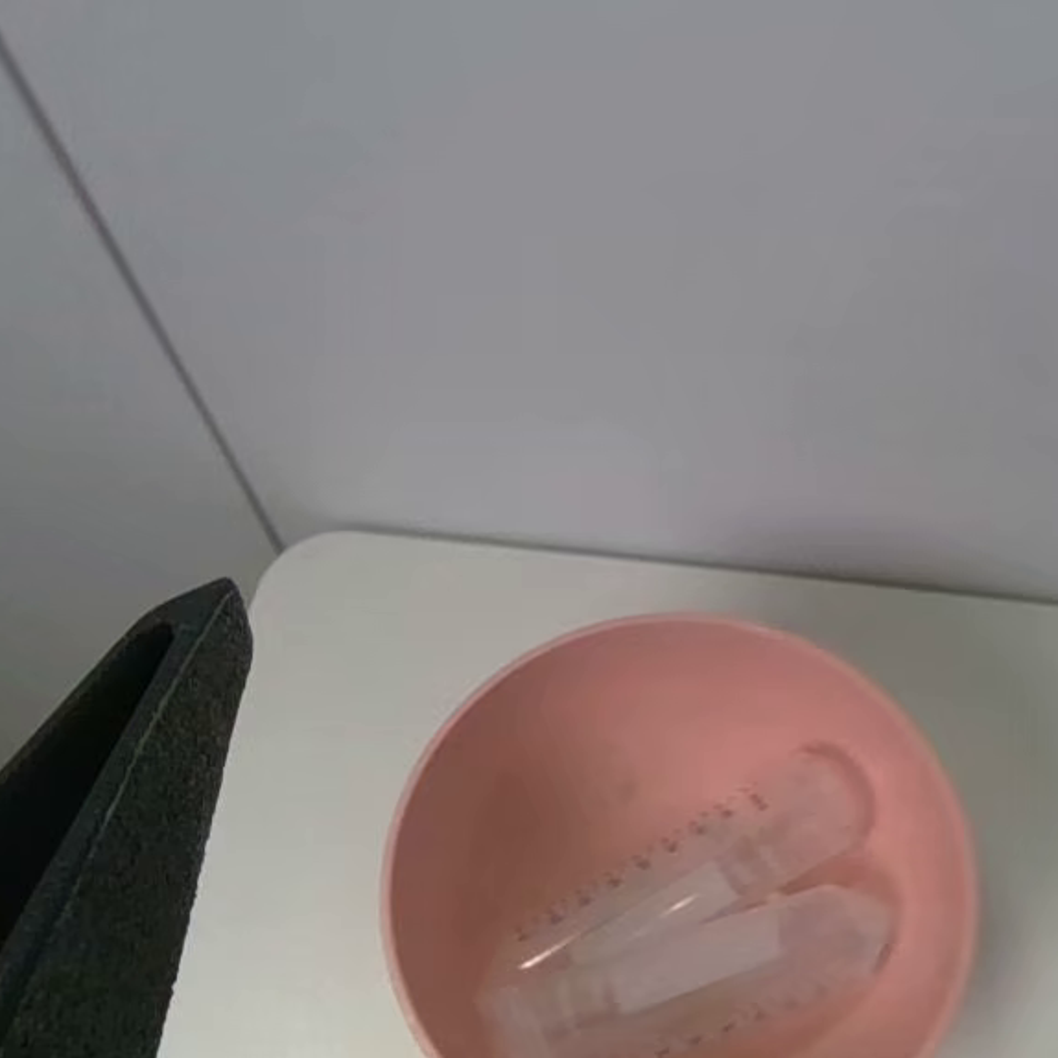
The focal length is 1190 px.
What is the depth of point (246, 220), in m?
0.312
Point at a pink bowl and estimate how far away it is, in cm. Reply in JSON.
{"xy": [566, 736], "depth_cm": 35.5}
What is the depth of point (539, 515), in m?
0.418
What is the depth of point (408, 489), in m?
0.417
